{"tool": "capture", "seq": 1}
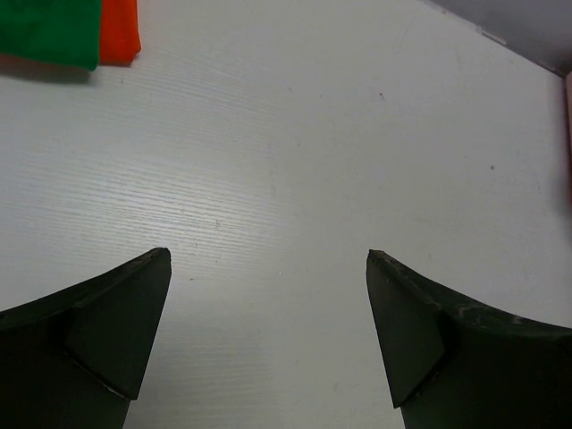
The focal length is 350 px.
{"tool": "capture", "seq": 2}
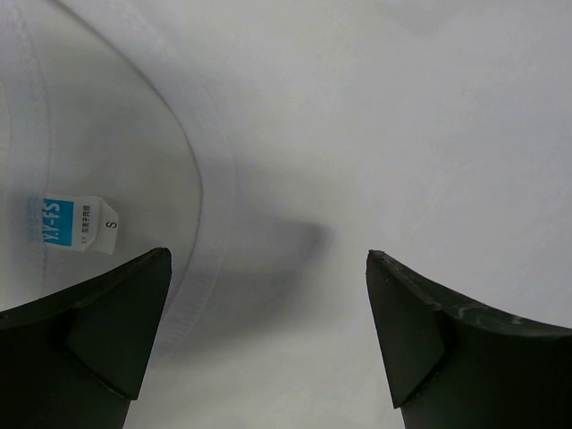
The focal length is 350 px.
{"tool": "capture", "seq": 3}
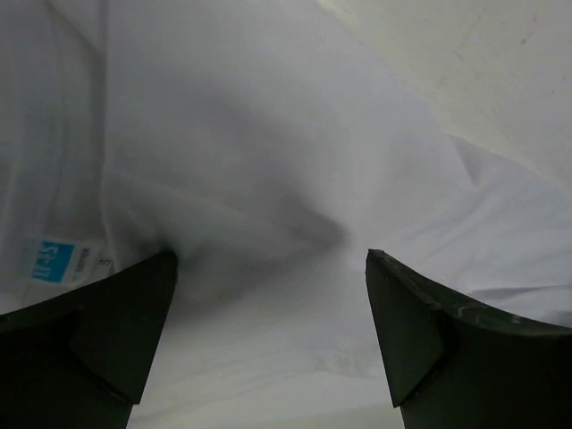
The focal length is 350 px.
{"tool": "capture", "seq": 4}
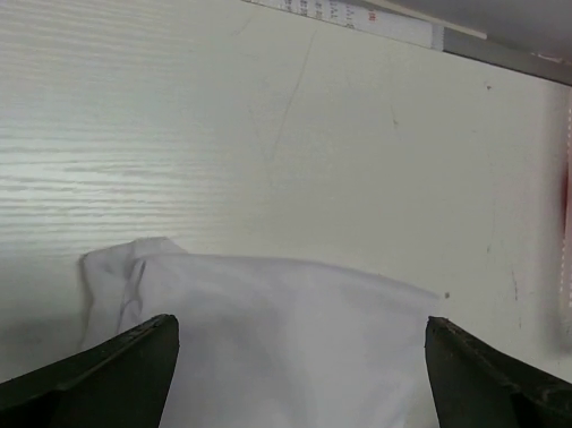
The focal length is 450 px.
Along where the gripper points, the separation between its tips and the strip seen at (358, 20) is 28.4 cm.
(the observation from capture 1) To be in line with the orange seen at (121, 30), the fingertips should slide 12.5 cm to the left.
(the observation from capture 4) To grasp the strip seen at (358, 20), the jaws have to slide right.
